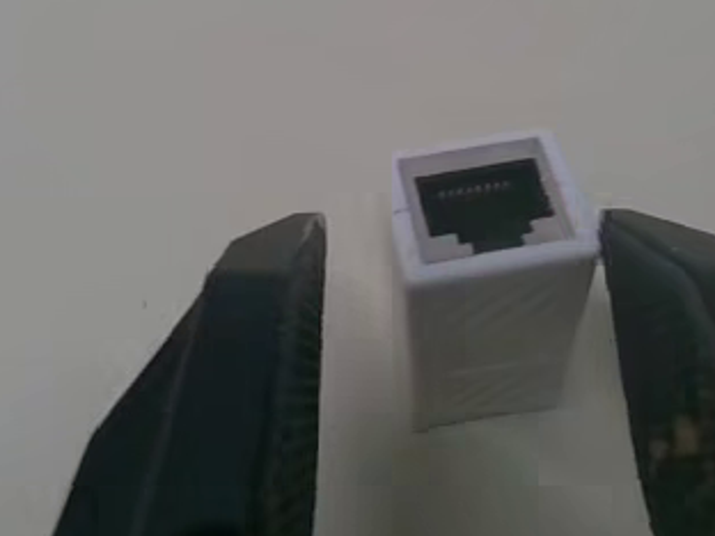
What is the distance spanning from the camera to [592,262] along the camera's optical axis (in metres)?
0.097

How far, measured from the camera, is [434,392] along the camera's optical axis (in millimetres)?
115

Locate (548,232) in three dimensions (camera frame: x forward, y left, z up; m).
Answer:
(0.099, -0.021, 0.004)

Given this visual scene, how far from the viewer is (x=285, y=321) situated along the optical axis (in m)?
0.074

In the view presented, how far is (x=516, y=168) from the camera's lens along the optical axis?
0.106 m

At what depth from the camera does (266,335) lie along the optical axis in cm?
7.3

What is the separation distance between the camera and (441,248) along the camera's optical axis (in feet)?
0.316

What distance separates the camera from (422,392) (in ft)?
0.377

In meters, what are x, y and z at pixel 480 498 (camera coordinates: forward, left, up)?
(0.115, -0.015, -0.028)

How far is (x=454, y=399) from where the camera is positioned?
0.382ft

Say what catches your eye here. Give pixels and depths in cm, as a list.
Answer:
- white coupler [491,276]: 9.6 cm

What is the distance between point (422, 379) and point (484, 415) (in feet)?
0.040

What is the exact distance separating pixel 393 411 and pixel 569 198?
0.128 ft
